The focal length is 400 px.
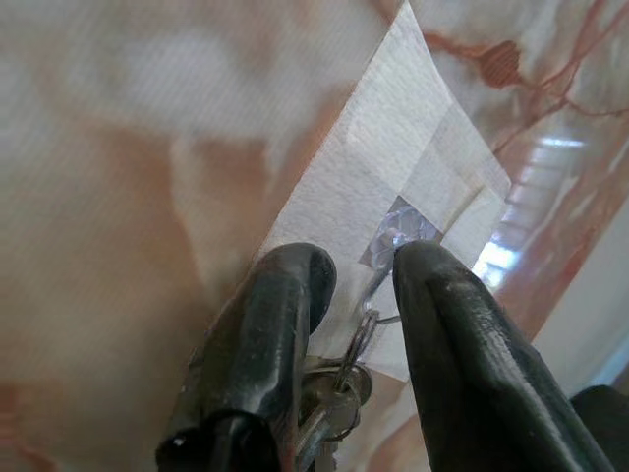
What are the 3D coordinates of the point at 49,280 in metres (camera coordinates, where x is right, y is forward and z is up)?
(-0.051, 0.078, -0.010)

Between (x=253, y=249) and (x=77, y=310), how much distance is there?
0.04 metres

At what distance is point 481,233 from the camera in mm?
165

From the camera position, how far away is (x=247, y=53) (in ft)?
0.28

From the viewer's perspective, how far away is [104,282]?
0.08 metres

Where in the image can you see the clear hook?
(398, 237)

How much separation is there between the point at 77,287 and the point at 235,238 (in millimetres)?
35

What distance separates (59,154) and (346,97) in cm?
6.7

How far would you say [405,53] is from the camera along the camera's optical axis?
0.359ft

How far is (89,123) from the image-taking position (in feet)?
0.24

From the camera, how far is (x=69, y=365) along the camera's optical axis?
84 mm

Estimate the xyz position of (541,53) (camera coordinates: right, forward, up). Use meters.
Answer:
(0.086, 0.146, 0.066)

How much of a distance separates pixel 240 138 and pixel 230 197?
1.4 centimetres

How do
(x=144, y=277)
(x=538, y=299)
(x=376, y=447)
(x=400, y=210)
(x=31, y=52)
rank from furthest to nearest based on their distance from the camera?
(x=538, y=299)
(x=376, y=447)
(x=400, y=210)
(x=144, y=277)
(x=31, y=52)

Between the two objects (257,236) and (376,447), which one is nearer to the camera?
(257,236)

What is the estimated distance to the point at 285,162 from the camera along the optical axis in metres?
0.10

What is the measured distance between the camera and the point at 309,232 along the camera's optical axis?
4.37 inches
